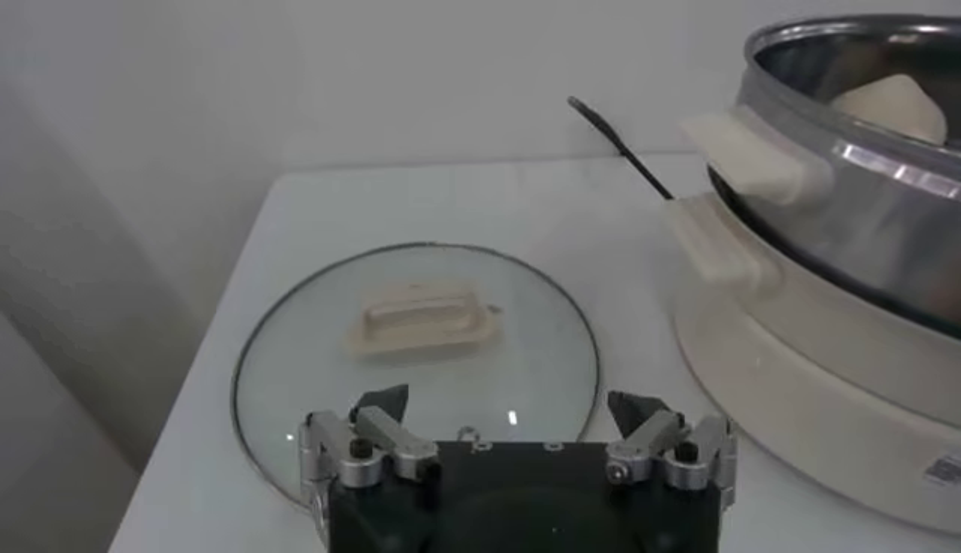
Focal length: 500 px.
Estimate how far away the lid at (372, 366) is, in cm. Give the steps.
True size ≈ 27.9 cm
Opposite edges: (231, 398), (586, 320)
Size in pixels = √((586 − 231)² + (398 − 320)²) = 363 px
Distance = focal length × true size / size in pixels = 500 × 27.9 / 363 = 38.4 cm
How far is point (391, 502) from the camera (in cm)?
13.6
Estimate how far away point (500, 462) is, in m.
0.155
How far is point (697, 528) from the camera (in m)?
0.130
